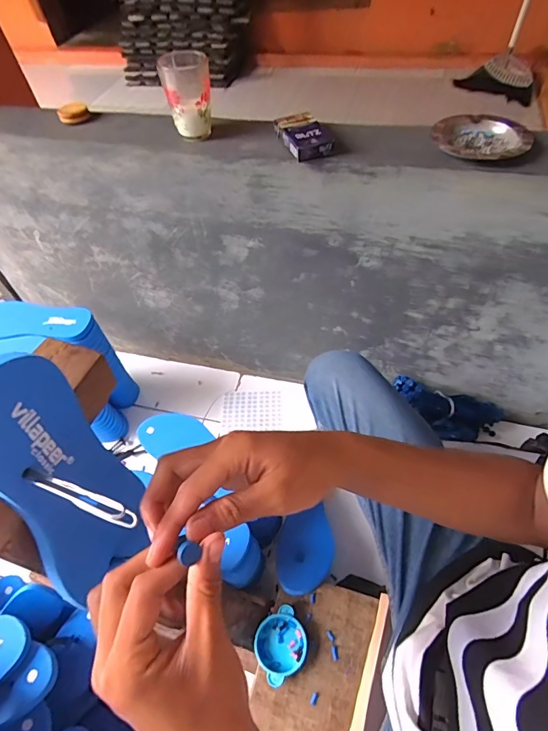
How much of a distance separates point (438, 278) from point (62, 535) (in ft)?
1.911

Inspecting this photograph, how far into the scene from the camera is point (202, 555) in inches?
9.04

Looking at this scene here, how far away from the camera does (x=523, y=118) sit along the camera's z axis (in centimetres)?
160.3

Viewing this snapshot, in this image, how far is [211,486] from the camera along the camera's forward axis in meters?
0.254

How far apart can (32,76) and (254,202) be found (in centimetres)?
228.3

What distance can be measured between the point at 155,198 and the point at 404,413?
1.658 feet

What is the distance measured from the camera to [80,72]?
6.724 feet

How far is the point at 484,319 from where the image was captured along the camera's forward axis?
2.184 feet

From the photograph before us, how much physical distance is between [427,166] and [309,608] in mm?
627

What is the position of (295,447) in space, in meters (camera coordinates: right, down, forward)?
(0.015, 0.056, 0.279)

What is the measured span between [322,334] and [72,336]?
0.456 metres

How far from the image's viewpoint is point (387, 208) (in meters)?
0.563

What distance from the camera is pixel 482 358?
0.732 metres

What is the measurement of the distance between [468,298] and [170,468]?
55.5cm

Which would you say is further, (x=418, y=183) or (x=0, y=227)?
(x=0, y=227)

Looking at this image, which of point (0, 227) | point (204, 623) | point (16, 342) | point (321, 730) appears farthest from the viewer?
point (0, 227)

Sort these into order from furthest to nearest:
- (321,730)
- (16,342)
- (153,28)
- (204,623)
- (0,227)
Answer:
(153,28) > (0,227) > (16,342) > (321,730) > (204,623)

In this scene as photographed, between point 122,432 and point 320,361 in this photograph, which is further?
point 122,432

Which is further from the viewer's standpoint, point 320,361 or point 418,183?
point 320,361

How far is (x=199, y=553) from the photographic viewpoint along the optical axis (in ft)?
0.752

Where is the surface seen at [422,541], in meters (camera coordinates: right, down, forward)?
(0.175, 0.207, 0.481)

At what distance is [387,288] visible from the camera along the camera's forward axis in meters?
0.669

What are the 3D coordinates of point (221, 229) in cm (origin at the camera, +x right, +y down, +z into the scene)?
(-8.5, -22.2, 66.6)
